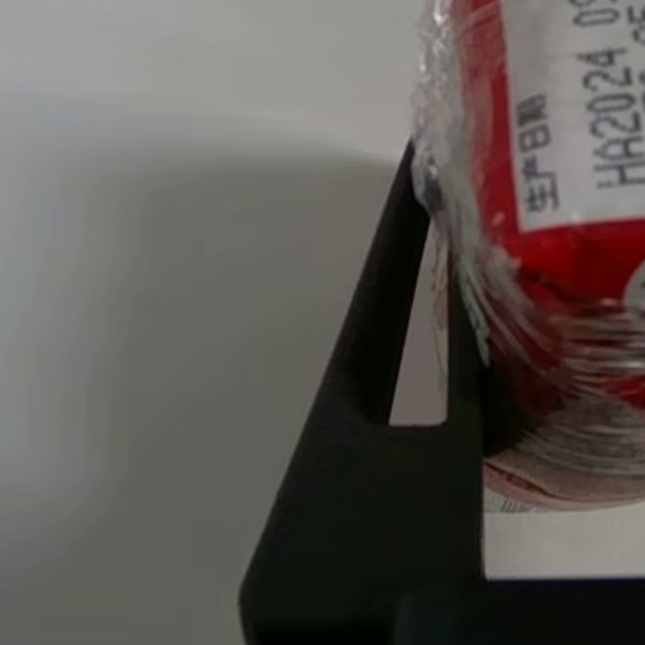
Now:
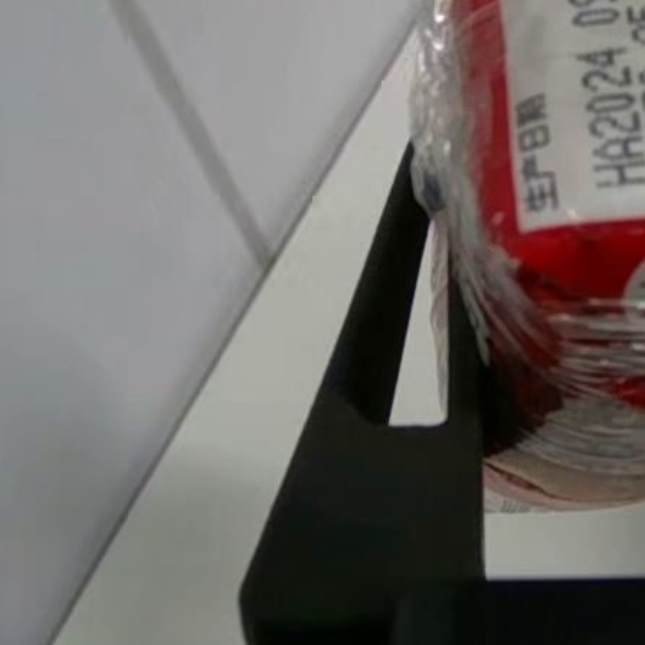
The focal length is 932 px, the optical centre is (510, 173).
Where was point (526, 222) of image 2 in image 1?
on the gripper
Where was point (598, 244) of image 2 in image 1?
on the gripper
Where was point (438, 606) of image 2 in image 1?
on the gripper
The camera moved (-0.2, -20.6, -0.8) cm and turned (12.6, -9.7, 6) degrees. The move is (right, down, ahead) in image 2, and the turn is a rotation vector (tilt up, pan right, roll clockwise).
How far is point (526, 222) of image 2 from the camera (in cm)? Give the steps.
Match in image 1: it moves with the camera, so can't triangulate
Estimated depth ≈ 6.1 cm
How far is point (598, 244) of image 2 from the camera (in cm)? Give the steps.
Match in image 1: it moves with the camera, so can't triangulate
Estimated depth ≈ 6.0 cm
